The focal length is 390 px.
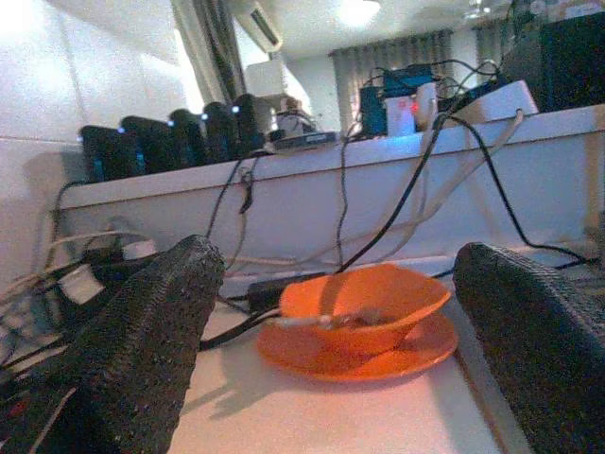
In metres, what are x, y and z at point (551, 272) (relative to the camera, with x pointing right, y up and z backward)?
(0.047, -0.009, -0.073)

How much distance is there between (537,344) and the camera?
69 mm

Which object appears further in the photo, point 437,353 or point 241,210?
point 241,210

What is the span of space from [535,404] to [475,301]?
2.5 cm

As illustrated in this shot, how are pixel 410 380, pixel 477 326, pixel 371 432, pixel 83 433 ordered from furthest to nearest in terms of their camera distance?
pixel 410 380
pixel 371 432
pixel 477 326
pixel 83 433

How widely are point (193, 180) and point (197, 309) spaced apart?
1.909 feet

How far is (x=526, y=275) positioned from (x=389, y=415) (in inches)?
11.76

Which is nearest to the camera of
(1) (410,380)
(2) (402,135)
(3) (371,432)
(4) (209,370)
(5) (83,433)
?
(5) (83,433)

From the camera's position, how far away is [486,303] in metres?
0.085

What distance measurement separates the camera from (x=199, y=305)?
0.291 feet

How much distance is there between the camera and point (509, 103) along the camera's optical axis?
515 millimetres

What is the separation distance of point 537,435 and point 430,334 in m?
0.386

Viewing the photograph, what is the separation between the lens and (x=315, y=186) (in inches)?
23.75

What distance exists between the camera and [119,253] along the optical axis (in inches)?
23.99

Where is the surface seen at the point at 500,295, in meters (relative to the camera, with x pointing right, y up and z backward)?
(0.041, -0.014, -0.080)

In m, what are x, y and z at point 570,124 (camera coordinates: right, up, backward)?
(0.366, 0.142, -0.526)

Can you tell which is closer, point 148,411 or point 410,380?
point 148,411

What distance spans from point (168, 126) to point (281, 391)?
522mm

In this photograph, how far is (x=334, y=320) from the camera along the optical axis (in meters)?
0.410

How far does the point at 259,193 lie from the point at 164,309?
55.9 centimetres

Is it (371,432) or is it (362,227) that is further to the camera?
(362,227)

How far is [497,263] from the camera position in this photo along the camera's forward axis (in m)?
0.082

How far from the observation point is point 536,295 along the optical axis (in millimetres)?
69
